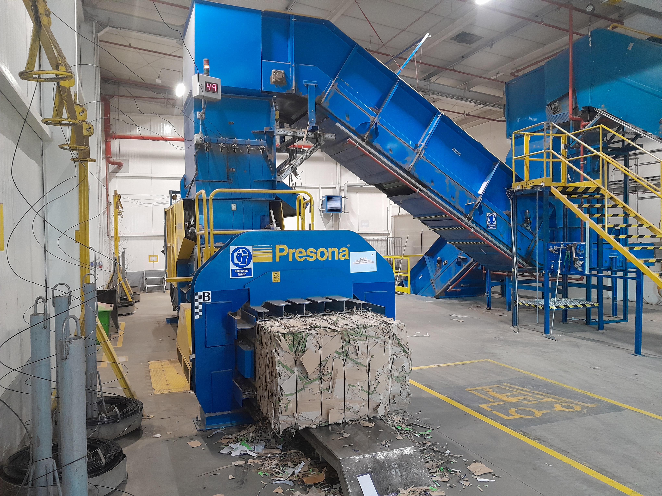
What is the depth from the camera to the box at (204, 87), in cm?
715.0
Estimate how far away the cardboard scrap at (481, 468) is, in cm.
389.8
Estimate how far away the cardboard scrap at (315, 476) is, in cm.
371.9
